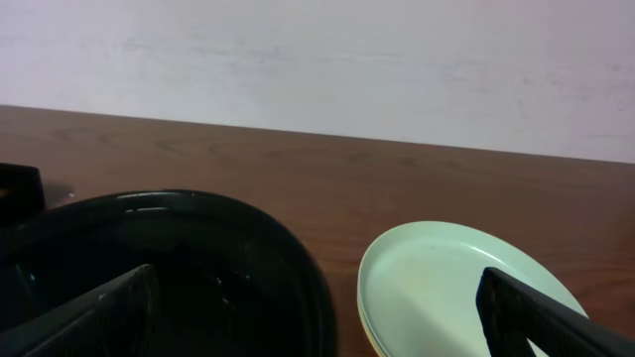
how far ahead of the gripper tips is the black tray at column 180, row 258 along its axis
Approximately 0.189 meters.
The black tray at column 180, row 258, left of the hand or right of it?
The black tray at column 180, row 258? left.
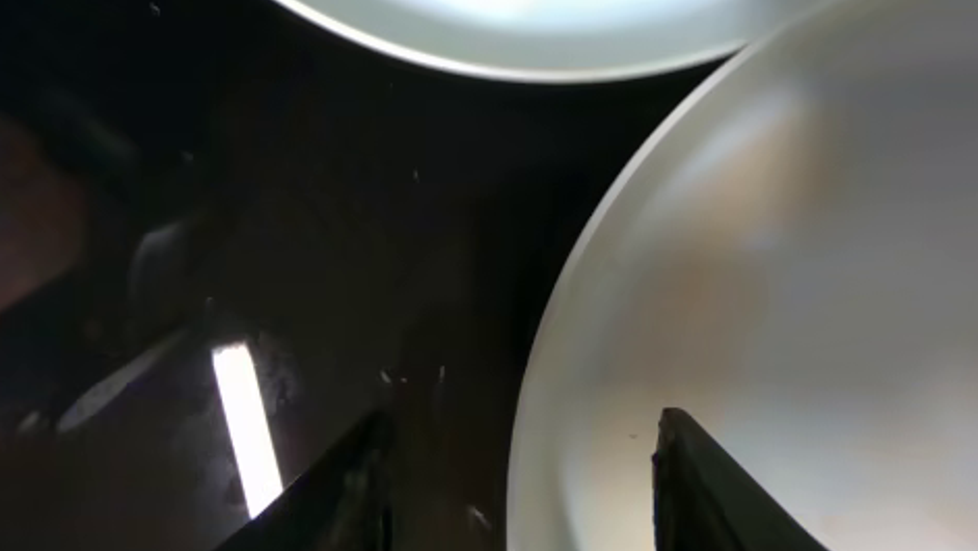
how far ahead of the gripper tips is the black tray at column 173, row 265 along its axis
Approximately 0.048 meters.
The black tray at column 173, row 265, left of the hand or right of it?
The black tray at column 173, row 265? left.
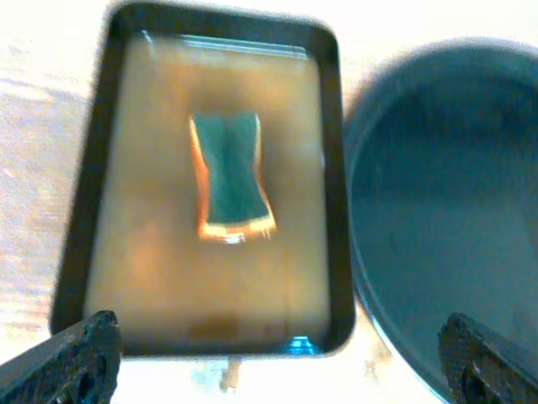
how far ahead of the gripper tips is the brown tray at column 150, row 247 along its axis
Approximately 0.154 meters.
The black tray at column 343, row 225, left of the hand or right of it?
The black tray at column 343, row 225? right.
